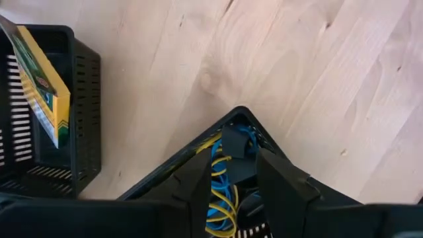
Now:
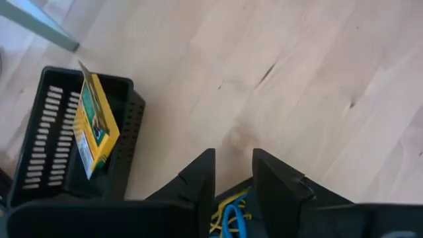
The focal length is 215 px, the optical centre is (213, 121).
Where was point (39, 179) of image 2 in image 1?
[2, 156]
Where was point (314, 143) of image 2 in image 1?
[290, 74]
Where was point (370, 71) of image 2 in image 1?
out of view
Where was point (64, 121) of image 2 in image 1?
[10, 90]
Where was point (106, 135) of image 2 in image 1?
[54, 97]
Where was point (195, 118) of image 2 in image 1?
[159, 65]
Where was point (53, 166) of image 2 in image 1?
[15, 141]
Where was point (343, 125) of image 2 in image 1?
[319, 49]
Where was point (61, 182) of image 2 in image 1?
[31, 156]
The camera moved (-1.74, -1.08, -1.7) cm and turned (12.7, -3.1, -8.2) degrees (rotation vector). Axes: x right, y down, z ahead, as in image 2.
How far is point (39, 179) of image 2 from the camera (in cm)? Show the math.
Same point in image 1: (2, 156)
Lens distortion: small
Without the rotation = (2, 156) rotated by (-12.7, 3.1, 8.2) degrees = (9, 174)
Disparity in x = 9 - 39 = -30 px
Pixels from centre = 9 - 213 = -204 px
Depth = (focal length × move right - pixels from centre × move ahead) / disparity = (215 × (-1.74) - (-204) × (-1.7)) / (-30) = (-374.1 - 346.8) / (-30) = -720.9 / (-30) = 24.0 cm
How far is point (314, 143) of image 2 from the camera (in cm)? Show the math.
Same point in image 1: (290, 74)
Lens distortion: small
Without the rotation = (290, 74) rotated by (-12.7, 3.1, 8.2) degrees = (304, 134)
Disparity in x = 304 - 314 = -10 px
Pixels from centre = 304 - 213 = 91 px
Depth = (focal length × move right - pixels from centre × move ahead) / disparity = (215 × (-1.74) - 91 × (-1.7)) / (-10) = (-374.1 - (-154.7)) / (-10) = -219.4 / (-10) = 21.9 cm
